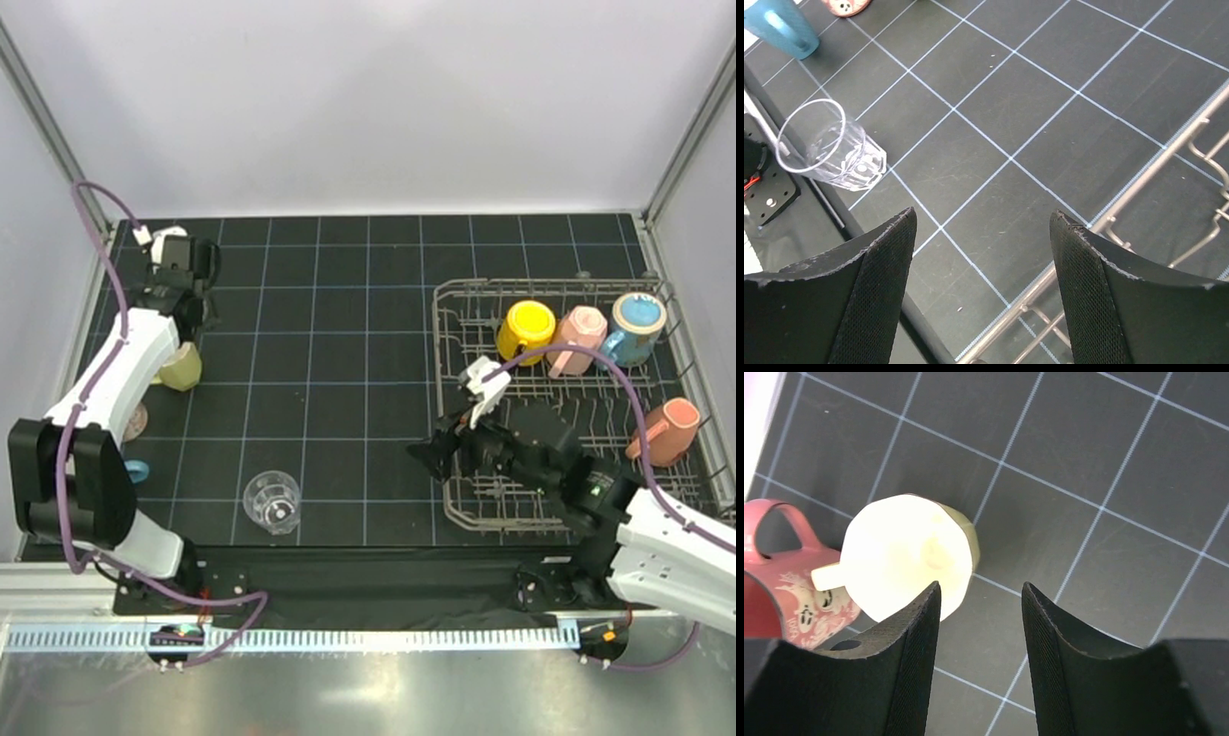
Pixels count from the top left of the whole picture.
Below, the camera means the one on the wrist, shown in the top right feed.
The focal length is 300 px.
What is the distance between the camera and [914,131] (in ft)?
1.232

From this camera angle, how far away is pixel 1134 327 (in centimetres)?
6.5

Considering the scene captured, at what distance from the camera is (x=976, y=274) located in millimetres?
295

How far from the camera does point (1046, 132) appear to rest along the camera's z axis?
1.075 feet

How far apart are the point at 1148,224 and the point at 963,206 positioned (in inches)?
7.13

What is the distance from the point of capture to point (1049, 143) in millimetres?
323

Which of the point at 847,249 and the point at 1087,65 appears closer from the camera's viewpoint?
the point at 847,249

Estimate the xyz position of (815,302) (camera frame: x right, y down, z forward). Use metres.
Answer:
(-0.037, 0.026, 0.062)

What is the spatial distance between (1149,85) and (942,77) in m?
0.250

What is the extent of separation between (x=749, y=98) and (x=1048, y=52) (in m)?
0.482

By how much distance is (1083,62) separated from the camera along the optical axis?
34.6 centimetres

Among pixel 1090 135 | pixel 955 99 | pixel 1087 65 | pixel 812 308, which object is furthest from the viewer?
pixel 955 99

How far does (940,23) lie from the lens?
0.430m

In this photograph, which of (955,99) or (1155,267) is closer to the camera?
(1155,267)

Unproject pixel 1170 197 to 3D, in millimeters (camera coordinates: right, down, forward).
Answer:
(170, 15, 272)

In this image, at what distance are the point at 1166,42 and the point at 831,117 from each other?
38.4cm

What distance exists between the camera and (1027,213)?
302mm
